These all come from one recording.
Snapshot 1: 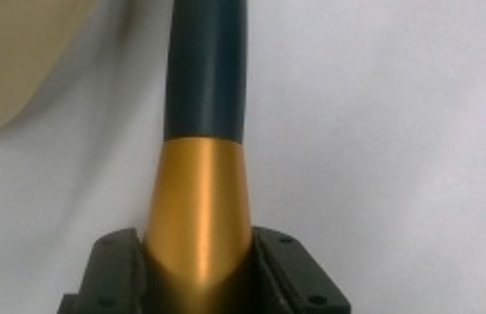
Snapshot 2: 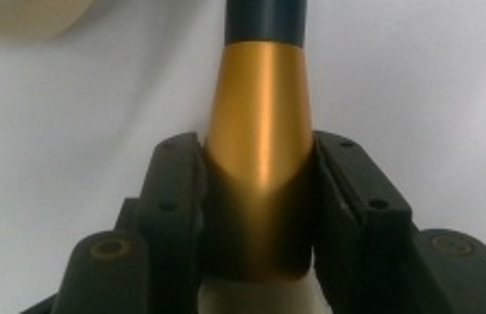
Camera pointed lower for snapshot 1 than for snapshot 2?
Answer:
No.
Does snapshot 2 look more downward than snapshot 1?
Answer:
Yes.
